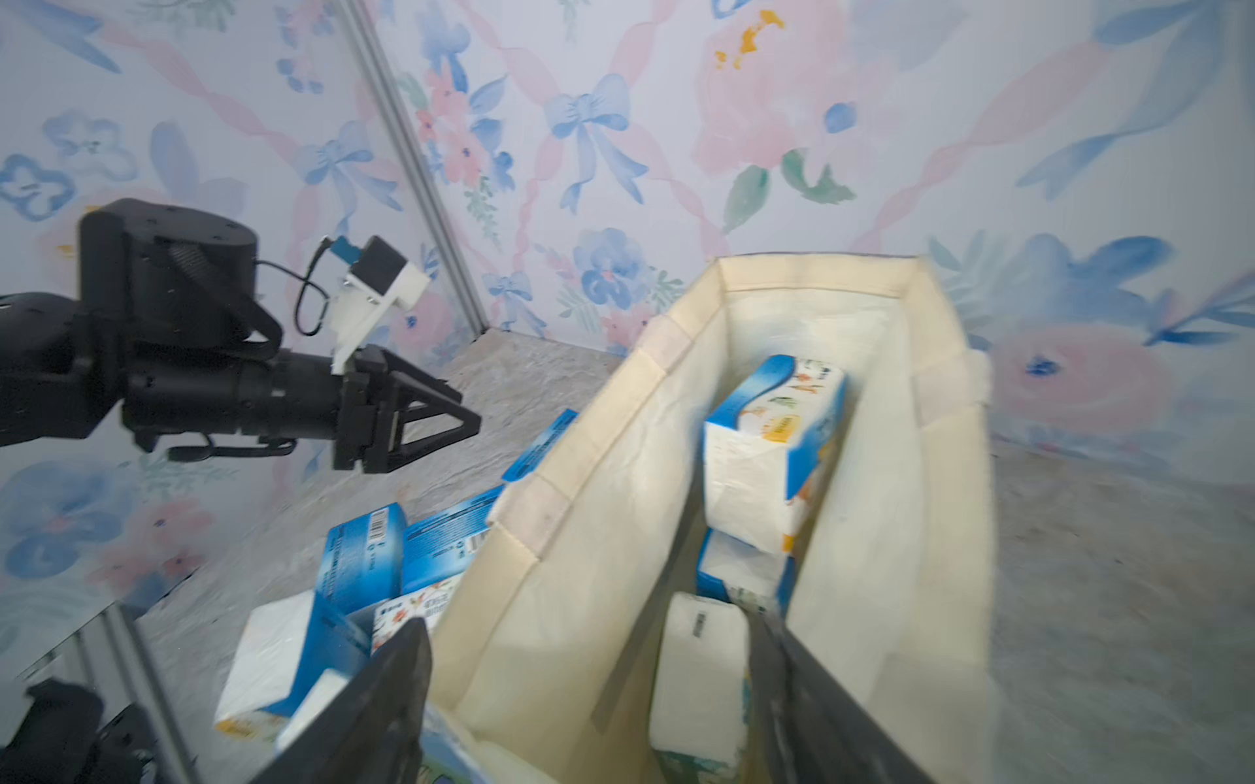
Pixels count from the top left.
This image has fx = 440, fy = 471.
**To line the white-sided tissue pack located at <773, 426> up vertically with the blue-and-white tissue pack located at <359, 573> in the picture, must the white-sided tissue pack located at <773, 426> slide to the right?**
no

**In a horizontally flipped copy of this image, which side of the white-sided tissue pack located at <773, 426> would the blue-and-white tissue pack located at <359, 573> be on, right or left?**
right

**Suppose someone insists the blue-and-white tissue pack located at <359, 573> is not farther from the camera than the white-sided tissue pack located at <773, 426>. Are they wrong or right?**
wrong

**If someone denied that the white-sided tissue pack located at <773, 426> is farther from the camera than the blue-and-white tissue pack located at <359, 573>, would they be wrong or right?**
right

